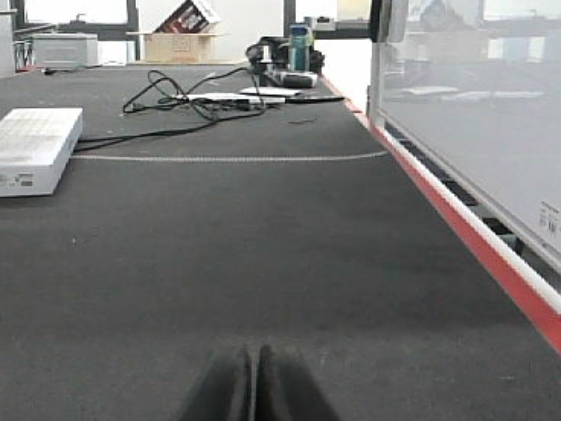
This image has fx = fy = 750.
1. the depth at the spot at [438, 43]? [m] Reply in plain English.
The z-distance from the camera to the spot at [438, 43] is 1.2 m.
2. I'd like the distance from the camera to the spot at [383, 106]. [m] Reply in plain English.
In camera coordinates, the spot at [383, 106] has a depth of 1.7 m.
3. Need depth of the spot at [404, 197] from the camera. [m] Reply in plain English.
The camera is separated from the spot at [404, 197] by 1.1 m.
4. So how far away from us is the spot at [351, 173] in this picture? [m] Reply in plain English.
The camera sees the spot at [351, 173] at a depth of 1.2 m.
